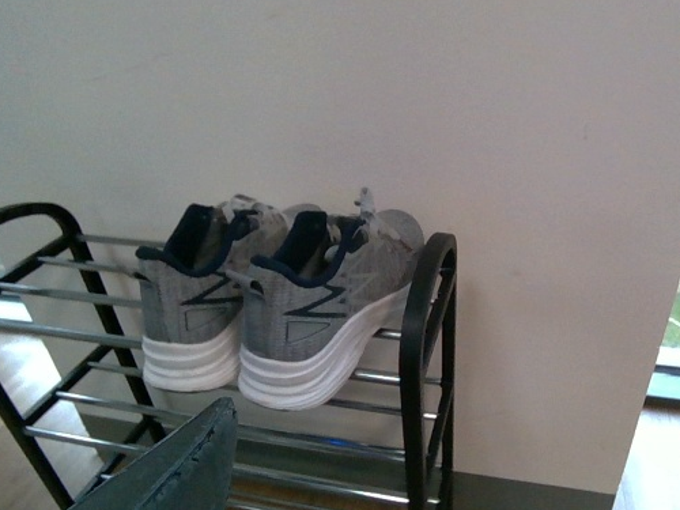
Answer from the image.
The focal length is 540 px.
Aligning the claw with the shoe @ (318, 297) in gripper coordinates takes 7.8 centimeters to the left and 12.1 centimeters down.
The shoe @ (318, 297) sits 29.0 centimeters from the gripper's fingertips.
